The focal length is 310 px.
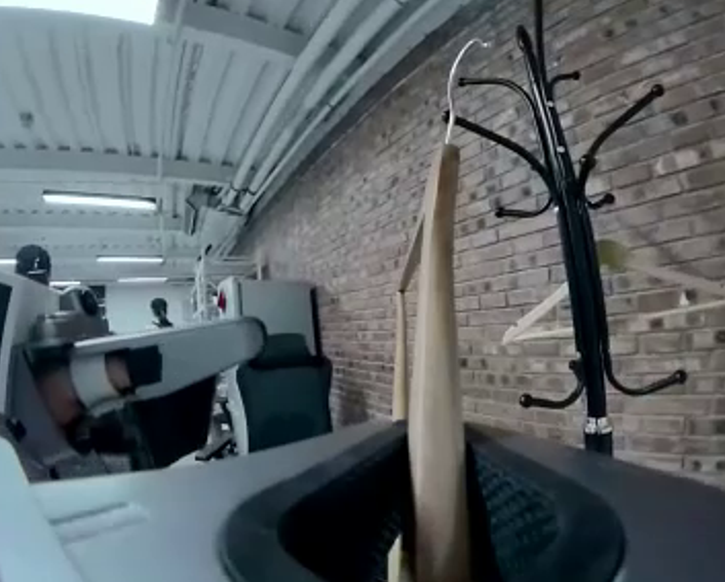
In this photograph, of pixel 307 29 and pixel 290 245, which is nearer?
pixel 307 29

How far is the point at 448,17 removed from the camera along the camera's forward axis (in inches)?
43.03

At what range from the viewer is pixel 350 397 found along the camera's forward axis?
1.946 meters

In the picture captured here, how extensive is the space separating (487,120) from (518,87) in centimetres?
58.2

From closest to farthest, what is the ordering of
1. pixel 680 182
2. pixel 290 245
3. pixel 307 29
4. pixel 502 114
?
pixel 680 182 → pixel 502 114 → pixel 307 29 → pixel 290 245

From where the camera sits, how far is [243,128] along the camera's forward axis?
98.35 inches

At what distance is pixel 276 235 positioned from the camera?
3.051 m

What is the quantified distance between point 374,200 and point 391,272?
408 mm

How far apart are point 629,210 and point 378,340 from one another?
1277 mm

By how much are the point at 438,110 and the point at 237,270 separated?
2.941 meters

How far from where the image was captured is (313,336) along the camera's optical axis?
2.200 meters

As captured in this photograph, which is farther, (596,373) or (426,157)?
(426,157)

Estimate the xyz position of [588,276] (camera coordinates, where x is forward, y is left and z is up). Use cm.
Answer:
(39.4, -34.3, 1.9)

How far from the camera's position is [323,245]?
7.013ft

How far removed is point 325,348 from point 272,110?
1.583 meters

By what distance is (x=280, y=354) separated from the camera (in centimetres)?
160.9

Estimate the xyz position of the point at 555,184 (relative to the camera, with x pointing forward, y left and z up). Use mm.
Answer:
(419, -306, 174)

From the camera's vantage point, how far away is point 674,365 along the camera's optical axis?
531 millimetres

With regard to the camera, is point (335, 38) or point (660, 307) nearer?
point (660, 307)

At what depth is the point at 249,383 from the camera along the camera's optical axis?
1598 mm

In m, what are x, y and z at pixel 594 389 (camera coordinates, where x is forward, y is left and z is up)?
(0.393, -0.358, -0.164)

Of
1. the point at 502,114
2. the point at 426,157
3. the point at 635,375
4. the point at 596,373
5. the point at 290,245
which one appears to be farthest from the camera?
the point at 290,245

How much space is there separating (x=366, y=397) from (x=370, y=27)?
1.906 m
